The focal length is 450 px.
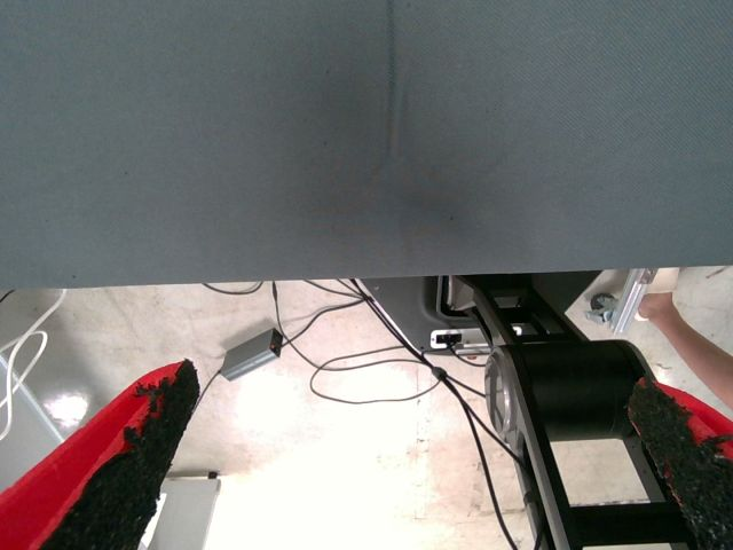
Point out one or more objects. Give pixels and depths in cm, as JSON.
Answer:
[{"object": "black stand", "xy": [561, 390], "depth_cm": 48.5}]

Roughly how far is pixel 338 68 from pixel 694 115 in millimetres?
160

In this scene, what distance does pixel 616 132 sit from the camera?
202 mm

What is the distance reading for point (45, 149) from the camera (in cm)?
19.6

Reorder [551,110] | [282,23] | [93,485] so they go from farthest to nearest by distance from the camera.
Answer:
[551,110] > [282,23] > [93,485]

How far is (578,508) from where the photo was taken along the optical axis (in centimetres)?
39.6

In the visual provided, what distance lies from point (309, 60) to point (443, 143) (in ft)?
0.22

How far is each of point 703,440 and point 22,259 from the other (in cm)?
28.6

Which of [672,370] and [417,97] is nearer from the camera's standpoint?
[417,97]

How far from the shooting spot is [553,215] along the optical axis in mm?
225

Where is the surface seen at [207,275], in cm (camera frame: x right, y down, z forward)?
(-8.8, -0.3, 23.6)

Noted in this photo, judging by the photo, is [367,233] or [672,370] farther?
[672,370]

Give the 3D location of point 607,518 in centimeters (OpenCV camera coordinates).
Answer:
(19.8, 20.2, 37.6)

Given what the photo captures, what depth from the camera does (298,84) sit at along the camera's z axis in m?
0.18

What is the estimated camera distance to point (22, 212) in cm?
21.4

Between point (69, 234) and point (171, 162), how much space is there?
0.231 feet

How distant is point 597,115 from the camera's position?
197 mm

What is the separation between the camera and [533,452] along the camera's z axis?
1.496ft
